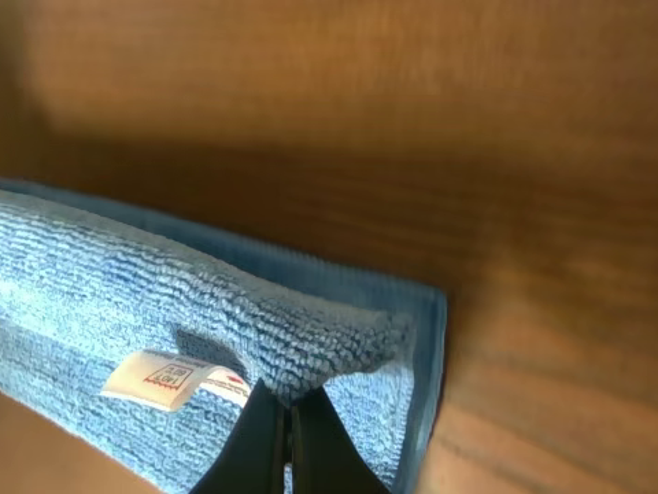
pixel (235,121) distance from lens ... 195 mm
measured depth of pixel (566,174) ... 148 mm
pixel (590,207) depth estimate ... 146 mm
